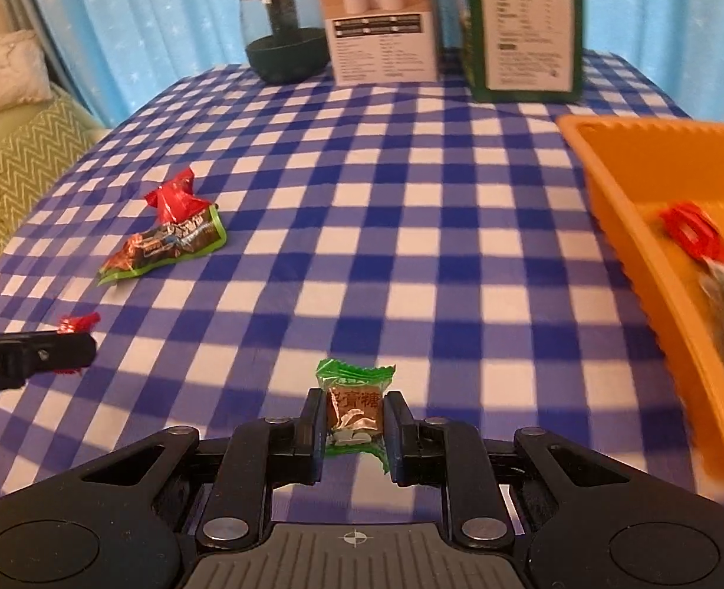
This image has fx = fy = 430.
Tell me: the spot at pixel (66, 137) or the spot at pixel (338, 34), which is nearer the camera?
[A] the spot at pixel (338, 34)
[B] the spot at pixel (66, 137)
[A] the spot at pixel (338, 34)
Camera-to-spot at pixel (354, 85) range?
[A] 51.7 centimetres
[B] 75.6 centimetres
[A] 51.7 centimetres
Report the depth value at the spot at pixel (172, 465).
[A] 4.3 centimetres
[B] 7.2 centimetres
[B] 7.2 centimetres
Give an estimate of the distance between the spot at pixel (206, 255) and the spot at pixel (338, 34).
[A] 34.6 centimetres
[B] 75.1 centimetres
[A] 34.6 centimetres
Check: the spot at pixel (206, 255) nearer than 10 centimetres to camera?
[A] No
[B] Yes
[A] No
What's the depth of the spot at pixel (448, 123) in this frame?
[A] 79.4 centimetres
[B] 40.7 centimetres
[B] 40.7 centimetres
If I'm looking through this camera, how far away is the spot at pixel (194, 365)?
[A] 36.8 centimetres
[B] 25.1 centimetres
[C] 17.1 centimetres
[B] 25.1 centimetres
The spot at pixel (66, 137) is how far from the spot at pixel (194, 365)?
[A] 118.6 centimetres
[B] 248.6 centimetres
[A] 118.6 centimetres
